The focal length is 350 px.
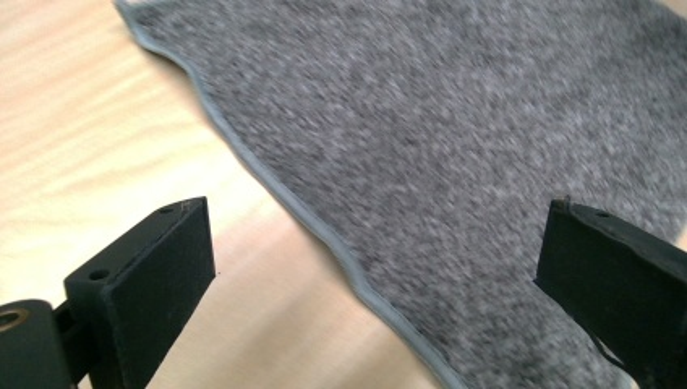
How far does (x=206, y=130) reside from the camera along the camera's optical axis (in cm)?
15.8

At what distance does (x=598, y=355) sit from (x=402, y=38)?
17.5 cm

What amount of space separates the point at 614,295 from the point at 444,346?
0.068m

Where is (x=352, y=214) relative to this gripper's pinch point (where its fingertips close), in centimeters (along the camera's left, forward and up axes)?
(0.6, 3.1, -0.1)

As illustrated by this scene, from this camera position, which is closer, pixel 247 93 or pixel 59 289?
pixel 59 289

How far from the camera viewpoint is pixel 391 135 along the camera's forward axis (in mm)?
166

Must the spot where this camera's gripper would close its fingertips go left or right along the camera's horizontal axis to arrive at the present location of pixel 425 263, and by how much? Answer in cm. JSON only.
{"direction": "right", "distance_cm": 2.2}

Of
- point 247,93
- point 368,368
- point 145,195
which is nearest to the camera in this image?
point 368,368

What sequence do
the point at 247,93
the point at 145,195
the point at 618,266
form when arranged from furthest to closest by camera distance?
the point at 247,93 > the point at 145,195 > the point at 618,266

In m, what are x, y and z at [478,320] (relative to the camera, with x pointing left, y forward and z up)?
(-0.050, 0.129, -0.046)

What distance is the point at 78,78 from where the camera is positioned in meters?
0.164

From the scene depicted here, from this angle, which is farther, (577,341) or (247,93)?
(247,93)

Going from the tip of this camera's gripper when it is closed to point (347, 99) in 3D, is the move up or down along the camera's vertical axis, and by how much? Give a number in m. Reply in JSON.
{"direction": "up", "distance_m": 0.054}

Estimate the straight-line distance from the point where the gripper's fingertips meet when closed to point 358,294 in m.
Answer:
0.034

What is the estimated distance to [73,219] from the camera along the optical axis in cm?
13.3

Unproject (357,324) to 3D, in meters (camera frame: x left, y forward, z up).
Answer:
(-0.005, 0.125, -0.046)

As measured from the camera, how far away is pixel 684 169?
0.565ft

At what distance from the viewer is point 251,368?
115 millimetres

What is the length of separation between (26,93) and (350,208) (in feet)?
0.510

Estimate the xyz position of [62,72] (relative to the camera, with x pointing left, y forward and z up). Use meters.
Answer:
(0.133, 0.165, 0.058)

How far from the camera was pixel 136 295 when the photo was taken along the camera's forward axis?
0.213 feet

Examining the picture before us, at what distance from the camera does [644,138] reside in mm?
180

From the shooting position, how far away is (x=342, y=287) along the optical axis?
13.0cm

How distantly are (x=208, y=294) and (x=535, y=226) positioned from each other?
134 mm

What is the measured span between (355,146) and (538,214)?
0.085 metres

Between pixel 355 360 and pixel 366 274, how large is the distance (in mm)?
30

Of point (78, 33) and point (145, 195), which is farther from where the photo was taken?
point (78, 33)
